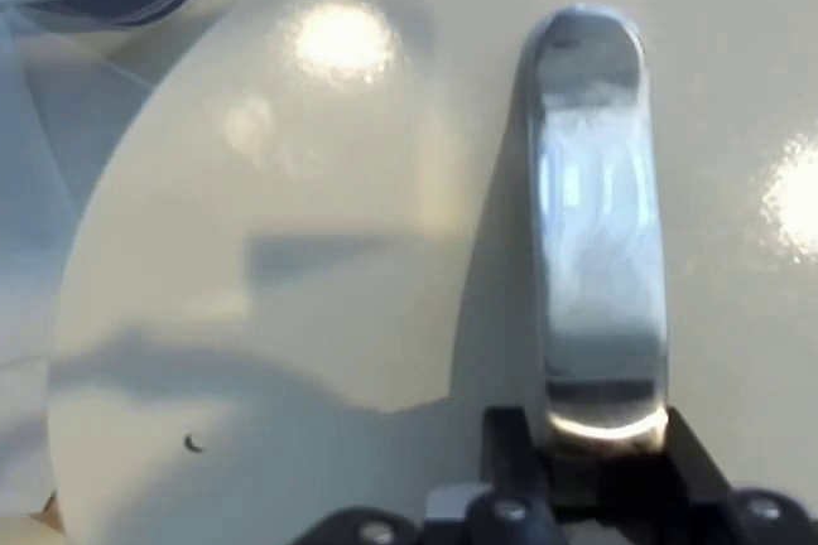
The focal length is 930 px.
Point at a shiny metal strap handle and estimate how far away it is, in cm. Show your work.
Pixel: (597, 216)
Edge pixels: (586, 7), (610, 456)
Span in pixels = sqrt((610 - 586)^2 + (456 - 7)^2) = 450 px
Real span: about 7.9 cm
Distance = focal length * real span / span in pixels = 930 * 7.9 / 450 = 16.3 cm
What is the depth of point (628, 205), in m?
0.156
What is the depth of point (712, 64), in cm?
17.2
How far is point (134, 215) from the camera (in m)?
0.176
